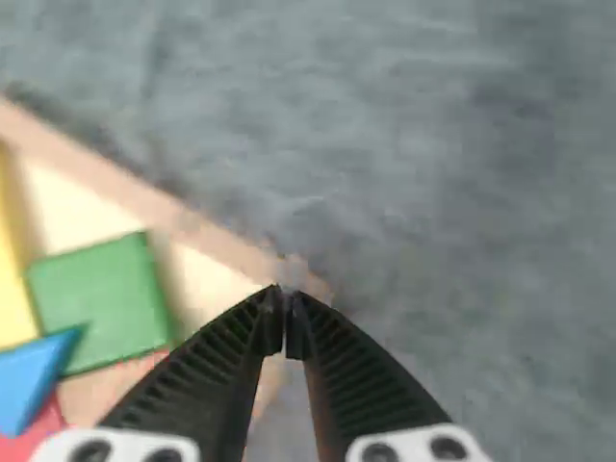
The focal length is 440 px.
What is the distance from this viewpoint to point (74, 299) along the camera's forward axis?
0.135 meters

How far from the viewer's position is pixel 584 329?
0.489ft

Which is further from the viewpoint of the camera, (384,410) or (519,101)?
(519,101)

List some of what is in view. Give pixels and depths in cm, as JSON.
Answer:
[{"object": "green square", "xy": [101, 298], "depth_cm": 13.4}]

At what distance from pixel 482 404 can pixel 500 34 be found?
4.86 inches

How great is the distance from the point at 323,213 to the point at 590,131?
9.2 centimetres

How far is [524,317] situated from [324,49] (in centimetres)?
11.1

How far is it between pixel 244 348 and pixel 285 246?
0.162 feet

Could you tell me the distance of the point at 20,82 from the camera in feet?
0.464

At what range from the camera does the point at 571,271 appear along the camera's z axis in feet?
0.484

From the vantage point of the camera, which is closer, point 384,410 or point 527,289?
point 384,410

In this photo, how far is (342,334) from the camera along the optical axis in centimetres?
10.9

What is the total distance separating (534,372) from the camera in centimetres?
15.0

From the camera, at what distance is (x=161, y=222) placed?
0.138 metres

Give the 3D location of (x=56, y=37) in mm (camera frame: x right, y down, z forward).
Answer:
(-79, -61, 140)

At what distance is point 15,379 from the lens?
0.130 m

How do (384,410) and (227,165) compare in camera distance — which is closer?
(384,410)

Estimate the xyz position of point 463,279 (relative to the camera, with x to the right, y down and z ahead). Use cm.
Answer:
(5.4, 1.8, 14.7)
